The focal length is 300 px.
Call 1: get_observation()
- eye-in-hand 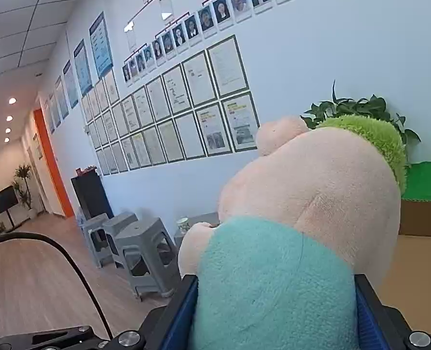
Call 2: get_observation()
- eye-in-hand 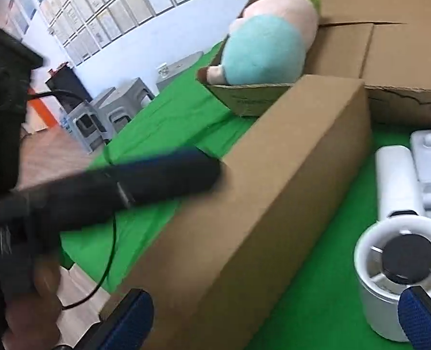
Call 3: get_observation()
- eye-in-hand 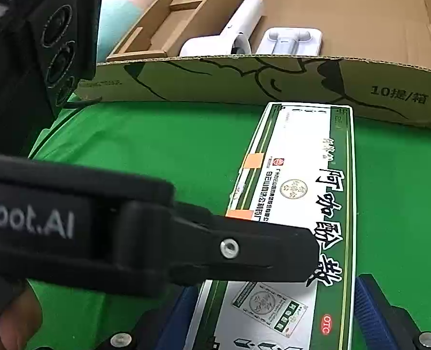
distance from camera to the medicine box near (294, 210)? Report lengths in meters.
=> Roughly 0.13 m.
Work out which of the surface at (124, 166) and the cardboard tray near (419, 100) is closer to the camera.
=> The cardboard tray near (419, 100).
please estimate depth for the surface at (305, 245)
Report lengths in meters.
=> Roughly 0.09 m.
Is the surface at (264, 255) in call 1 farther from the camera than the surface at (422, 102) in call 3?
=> No.
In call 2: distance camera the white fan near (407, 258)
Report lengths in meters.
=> Roughly 0.12 m.
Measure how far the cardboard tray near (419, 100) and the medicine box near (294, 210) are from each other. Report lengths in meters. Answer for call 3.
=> Roughly 0.14 m.
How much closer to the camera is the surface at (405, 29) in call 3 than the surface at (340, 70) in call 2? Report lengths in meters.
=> 0.08 m.
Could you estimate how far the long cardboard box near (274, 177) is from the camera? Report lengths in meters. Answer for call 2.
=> Roughly 0.19 m.
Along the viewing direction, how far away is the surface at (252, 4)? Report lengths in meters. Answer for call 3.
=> Roughly 0.31 m.
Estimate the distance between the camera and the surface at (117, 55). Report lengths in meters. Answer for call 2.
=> Roughly 2.57 m.
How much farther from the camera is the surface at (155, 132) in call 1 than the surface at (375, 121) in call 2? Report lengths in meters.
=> 2.31 m.
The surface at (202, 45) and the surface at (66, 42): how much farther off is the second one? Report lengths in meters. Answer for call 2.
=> Roughly 0.96 m.
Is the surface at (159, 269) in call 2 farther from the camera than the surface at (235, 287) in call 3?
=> Yes.
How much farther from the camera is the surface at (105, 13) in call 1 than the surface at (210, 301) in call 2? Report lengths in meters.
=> 2.54 m.
